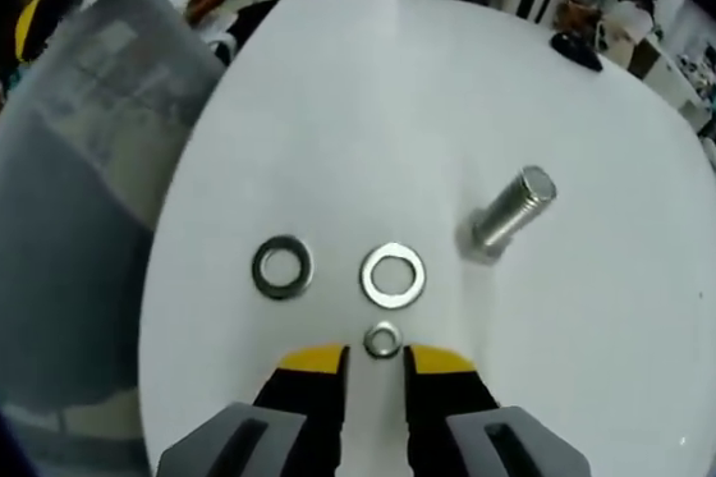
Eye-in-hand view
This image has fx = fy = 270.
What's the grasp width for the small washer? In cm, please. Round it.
2 centimeters.

